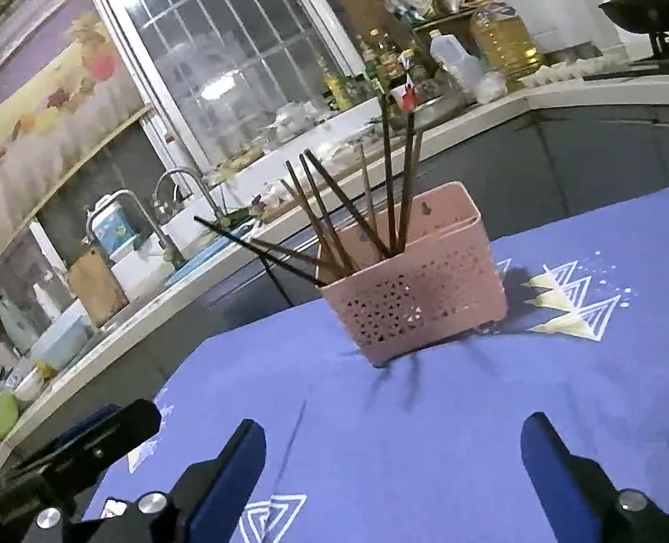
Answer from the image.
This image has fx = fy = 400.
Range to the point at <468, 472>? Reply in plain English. Looks like 23.4 centimeters.
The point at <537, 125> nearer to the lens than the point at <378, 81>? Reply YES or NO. YES
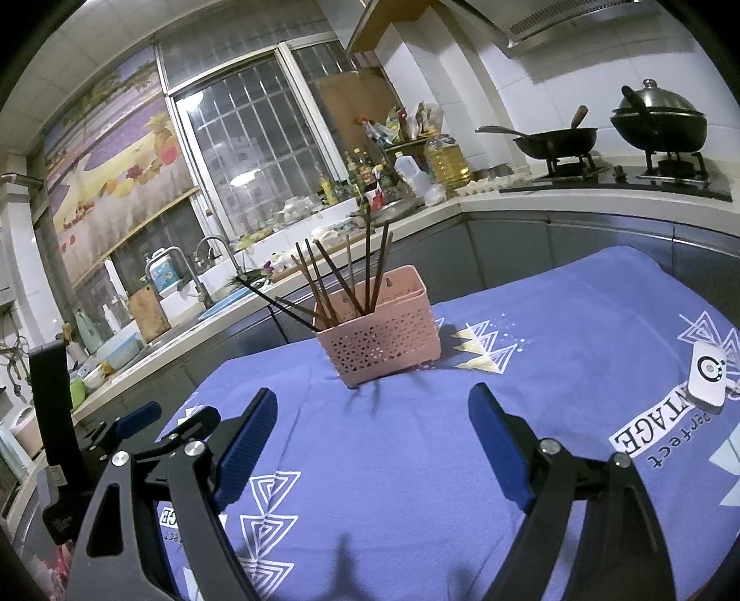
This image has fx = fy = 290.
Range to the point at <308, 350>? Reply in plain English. Looks like 59.5 centimeters.
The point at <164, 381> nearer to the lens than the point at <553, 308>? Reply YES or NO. NO
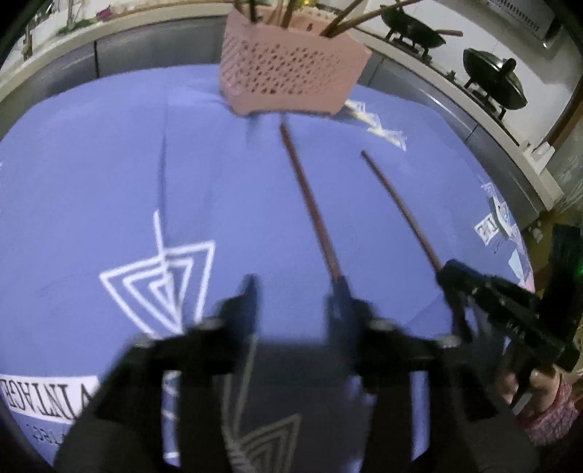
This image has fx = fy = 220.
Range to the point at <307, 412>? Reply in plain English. Looks like 10.2 centimeters.
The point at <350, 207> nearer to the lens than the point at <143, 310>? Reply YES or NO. NO
